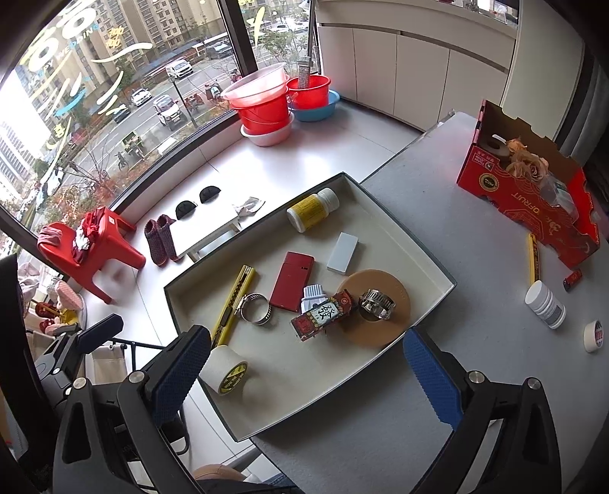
1. To guide a person at the camera from the white tape roll at pixel <225, 371> to the brown disc at pixel <394, 329>, do I say go right or left?
right
2. From the camera's view, does putting your hand on the right side of the white block at pixel <343, 248> and pushing move the white block at pixel <343, 248> toward the white tape roll at pixel <225, 371>?
yes
3. Which way should the wrist shift in the image, right or left, to go from hovering above the brown disc at pixel <394, 329> to hovering above the hose clamp at pixel <257, 309>?
left
